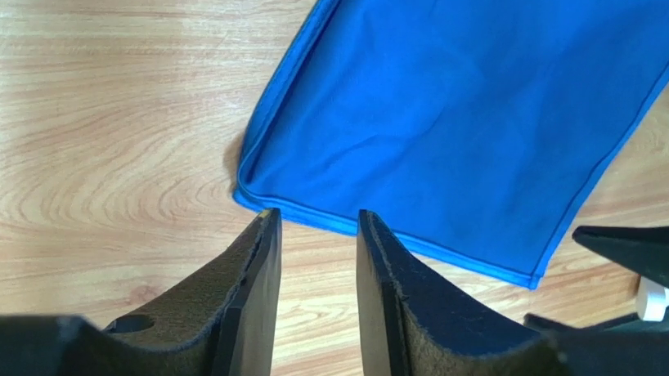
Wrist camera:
| the spot at (477, 126) rearward offset from the spot at (316, 148) | 4.2 cm |
| Euclidean the spot at (425, 132)–the spot at (199, 246) | 12.7 cm |
| the spot at (199, 246) distance from lens | 24.7 cm |
| camera proximity the spot at (425, 132) vs the spot at (349, 20) | The spot at (349, 20) |
| camera range to the spot at (168, 146) | 21.6 cm |
